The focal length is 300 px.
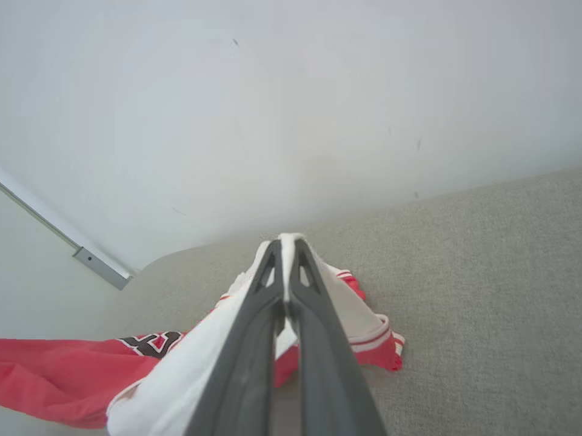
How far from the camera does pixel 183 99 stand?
1.674 ft

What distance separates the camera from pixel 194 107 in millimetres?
514

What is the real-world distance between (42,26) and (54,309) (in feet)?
2.619

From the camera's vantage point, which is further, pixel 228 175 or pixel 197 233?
pixel 197 233

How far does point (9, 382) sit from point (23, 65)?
625 millimetres

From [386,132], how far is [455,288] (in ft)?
0.907

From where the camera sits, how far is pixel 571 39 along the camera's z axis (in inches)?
11.76

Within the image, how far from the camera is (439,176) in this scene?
18.10 inches

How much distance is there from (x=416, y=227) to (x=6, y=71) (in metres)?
0.829

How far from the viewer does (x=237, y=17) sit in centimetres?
39.5

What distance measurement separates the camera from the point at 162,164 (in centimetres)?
63.9

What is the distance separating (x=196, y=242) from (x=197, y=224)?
75 millimetres

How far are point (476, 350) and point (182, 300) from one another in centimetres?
37.4

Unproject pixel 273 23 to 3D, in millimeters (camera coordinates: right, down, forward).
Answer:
(-23, -257, 386)

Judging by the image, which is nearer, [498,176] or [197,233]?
[498,176]

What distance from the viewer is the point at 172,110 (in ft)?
1.746

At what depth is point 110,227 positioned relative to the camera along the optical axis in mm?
894

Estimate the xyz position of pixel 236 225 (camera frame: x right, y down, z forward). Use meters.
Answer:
(-0.128, 0.018, 0.701)

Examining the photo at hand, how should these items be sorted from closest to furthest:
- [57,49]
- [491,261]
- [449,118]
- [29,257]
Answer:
[491,261] < [449,118] < [57,49] < [29,257]

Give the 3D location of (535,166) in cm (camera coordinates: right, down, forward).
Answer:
(34.2, -7.2, 40.1)

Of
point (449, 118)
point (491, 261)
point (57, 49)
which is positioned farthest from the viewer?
point (57, 49)

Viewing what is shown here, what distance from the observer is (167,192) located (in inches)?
27.45

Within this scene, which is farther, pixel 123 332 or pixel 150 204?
pixel 150 204
